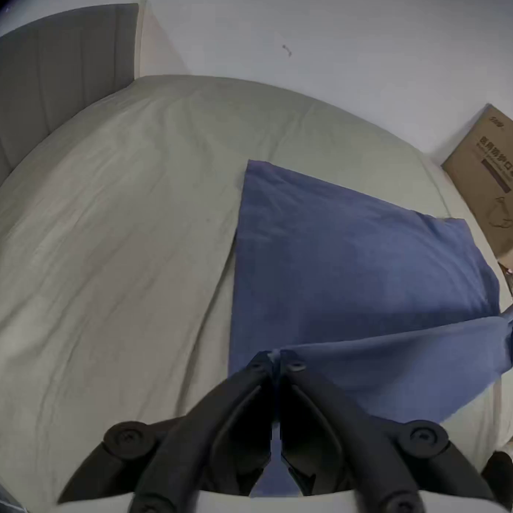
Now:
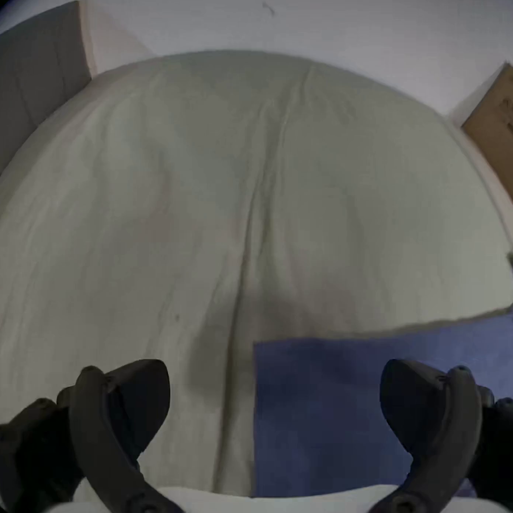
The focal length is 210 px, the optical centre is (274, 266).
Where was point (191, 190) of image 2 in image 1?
[222, 163]
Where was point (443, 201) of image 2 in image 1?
[381, 198]
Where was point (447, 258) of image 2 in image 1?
[371, 224]
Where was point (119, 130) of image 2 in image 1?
[175, 124]
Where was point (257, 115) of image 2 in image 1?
[264, 135]
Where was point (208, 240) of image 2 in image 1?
[229, 184]
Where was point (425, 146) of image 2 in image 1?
[382, 168]
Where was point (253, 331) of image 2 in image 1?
[244, 219]
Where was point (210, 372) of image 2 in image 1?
[219, 231]
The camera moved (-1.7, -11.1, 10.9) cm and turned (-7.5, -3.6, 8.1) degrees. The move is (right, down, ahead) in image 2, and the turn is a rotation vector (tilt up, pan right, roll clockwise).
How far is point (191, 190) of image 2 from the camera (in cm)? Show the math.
Same point in image 1: (222, 163)
Lens distortion: too large to triangulate
Depth: about 14.4 cm
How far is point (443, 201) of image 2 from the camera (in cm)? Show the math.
Same point in image 1: (381, 198)
Lens distortion: too large to triangulate
Depth: about 19.4 cm
